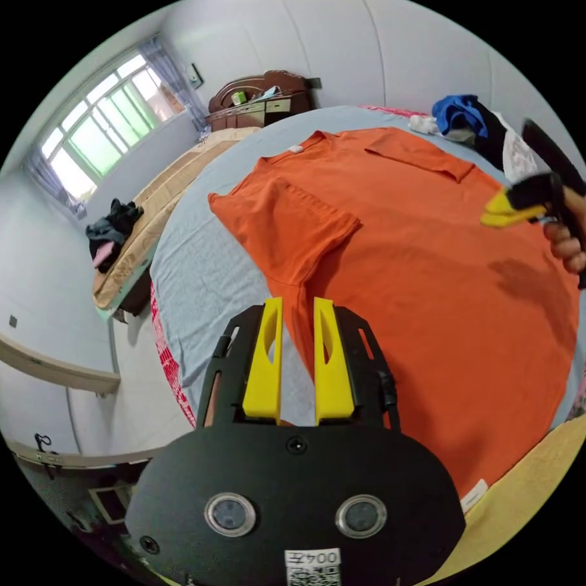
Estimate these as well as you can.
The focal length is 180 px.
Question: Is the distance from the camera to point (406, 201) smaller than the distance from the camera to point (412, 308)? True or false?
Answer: False

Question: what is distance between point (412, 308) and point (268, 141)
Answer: About 69.3 cm.

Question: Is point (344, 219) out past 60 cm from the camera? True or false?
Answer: False

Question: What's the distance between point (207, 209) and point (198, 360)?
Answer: 36.4 cm

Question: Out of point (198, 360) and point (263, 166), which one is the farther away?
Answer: Point (263, 166).

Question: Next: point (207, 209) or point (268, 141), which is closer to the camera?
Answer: Closer: point (207, 209)

